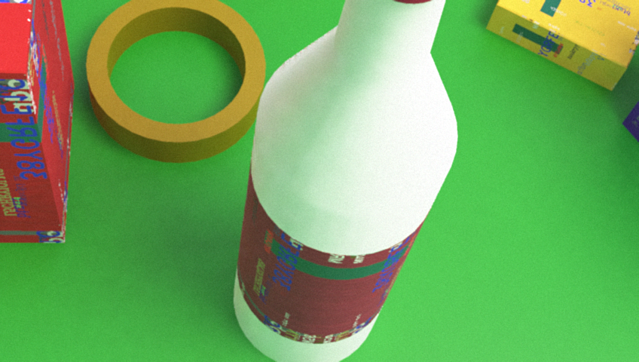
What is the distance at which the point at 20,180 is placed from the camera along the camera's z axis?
0.506 m

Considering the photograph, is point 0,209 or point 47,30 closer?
point 47,30

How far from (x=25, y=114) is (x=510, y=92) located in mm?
307

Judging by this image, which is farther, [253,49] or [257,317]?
[253,49]

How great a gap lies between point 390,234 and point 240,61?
0.238 m

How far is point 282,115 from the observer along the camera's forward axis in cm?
38.8

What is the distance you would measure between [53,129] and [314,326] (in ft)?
0.509

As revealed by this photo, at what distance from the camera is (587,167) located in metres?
0.631

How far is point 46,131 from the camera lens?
1.610 feet

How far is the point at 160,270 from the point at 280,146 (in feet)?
0.666

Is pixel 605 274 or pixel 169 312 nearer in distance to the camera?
pixel 169 312

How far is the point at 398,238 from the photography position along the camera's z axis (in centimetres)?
42.5

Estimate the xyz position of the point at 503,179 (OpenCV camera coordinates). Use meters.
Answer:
(0.105, -0.001, 0.621)

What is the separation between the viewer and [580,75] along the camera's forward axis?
65.9 cm

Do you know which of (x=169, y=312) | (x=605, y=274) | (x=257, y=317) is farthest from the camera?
(x=605, y=274)

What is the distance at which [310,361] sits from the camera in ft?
1.800

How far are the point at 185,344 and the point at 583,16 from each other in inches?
11.86

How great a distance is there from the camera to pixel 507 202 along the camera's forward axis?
2.017ft

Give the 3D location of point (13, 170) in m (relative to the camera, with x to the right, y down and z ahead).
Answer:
(-0.139, -0.005, 0.496)

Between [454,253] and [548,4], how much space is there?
0.539 feet

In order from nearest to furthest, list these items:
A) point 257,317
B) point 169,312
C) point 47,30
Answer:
point 47,30 → point 257,317 → point 169,312

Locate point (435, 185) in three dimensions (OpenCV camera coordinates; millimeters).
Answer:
(42, 2, 400)

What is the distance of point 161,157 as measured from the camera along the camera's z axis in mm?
597
